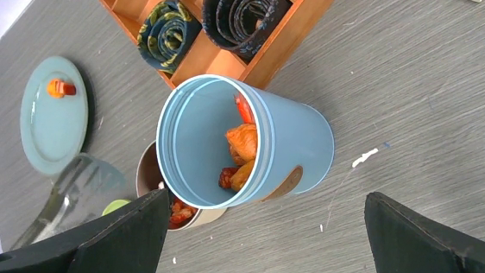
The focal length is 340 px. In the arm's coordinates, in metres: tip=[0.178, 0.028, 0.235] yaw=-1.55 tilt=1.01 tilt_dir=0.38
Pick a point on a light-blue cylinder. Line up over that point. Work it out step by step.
Light-blue cylinder: pixel (199, 111)
Where the gripper would land: (379, 182)
Offset right in the image ≈ -0.132 m
Offset up in the image ≈ 0.067 m
Image right, in the arm's axes = (cos(yaw), sin(yaw)) = (cos(-1.55), sin(-1.55)) = (0.021, -1.000)
Image up, in the arm's axes = (-sin(yaw), cos(yaw)) = (1.000, 0.021)
Move = offset right × image right + offset up × image up = -0.132 × (0.021, -1.000) + 0.067 × (1.000, 0.021) = (0.064, 0.133) m
New position = tip + move = (0.178, 0.028) + (0.064, 0.133) = (0.242, 0.161) m
Distance to move = √(0.064² + 0.133²) = 0.148 m
Already lined up (within 0.02 m)? 0.148 ≥ 0.02, so no
